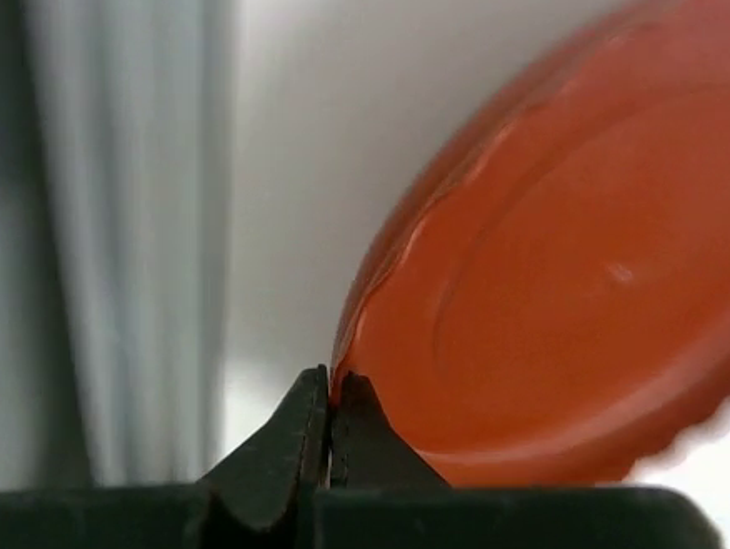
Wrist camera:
From this vantage point, how far off is the point at column 484, row 397, in cm?
=> 17.7 cm
Estimate how far from the lens the point at column 382, row 187 is. Give it in cm.
=> 18.4 cm
Depth of the point at column 444, row 135 from the viewer, in cm?
=> 17.8 cm
Can you tell if the point at column 457, row 125 is more than 8 cm away from the camera?
=> yes
How distant is the point at column 244, row 55 from the point at column 555, row 366, in cm?
=> 11.6 cm
What's the camera depth reading for the point at column 244, row 55, in cm?
=> 16.5 cm
Quick check: how far is the point at column 484, row 397 from the point at column 382, row 187, in cm?
=> 6.5 cm
Quick one: depth of the point at column 502, row 402, in cm?
=> 17.9 cm
